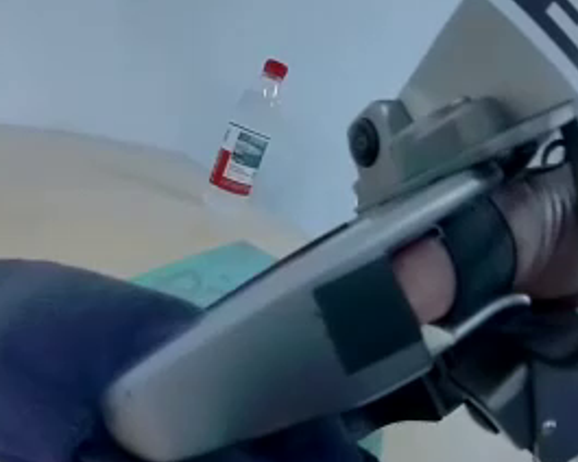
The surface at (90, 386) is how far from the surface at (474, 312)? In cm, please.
That's roughly 11.1 cm.

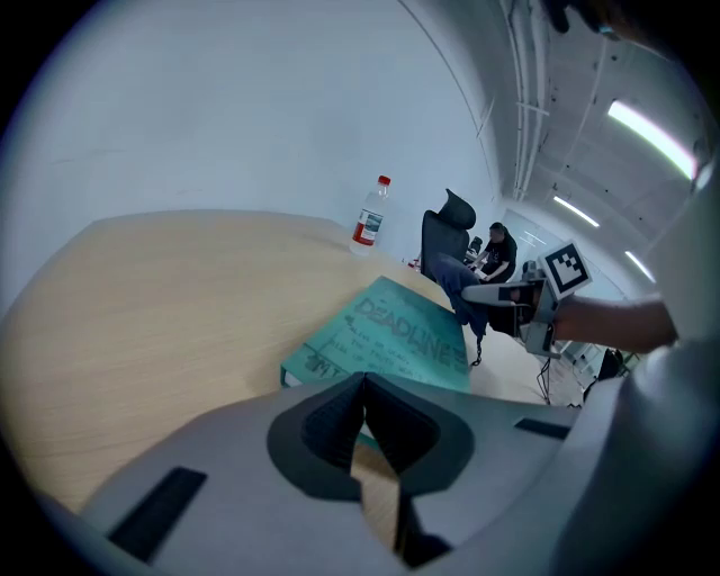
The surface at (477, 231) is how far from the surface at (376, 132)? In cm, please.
That's roughly 303.8 cm.

